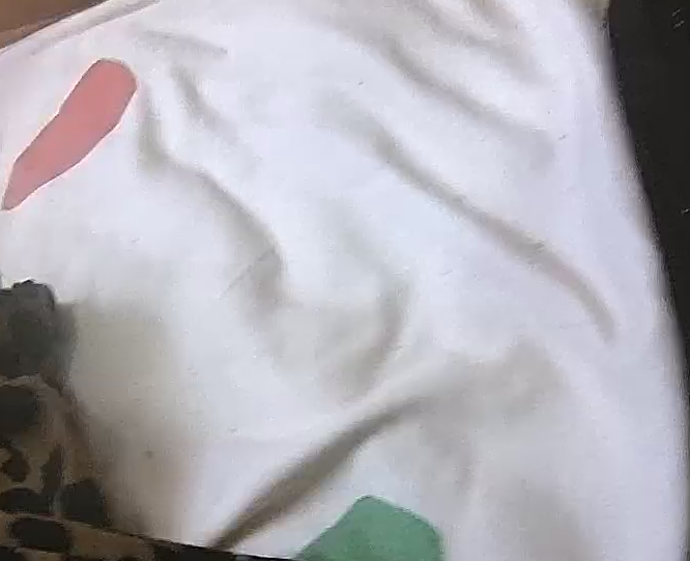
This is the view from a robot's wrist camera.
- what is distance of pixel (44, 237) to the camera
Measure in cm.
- 27.1 centimetres.
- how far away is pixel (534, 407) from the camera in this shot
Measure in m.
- 0.171 metres.
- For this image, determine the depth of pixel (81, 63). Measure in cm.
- 33.1 centimetres.
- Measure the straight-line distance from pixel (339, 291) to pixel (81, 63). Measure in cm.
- 20.0 centimetres.
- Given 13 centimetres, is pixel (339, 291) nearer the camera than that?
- No.
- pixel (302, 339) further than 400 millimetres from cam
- No.
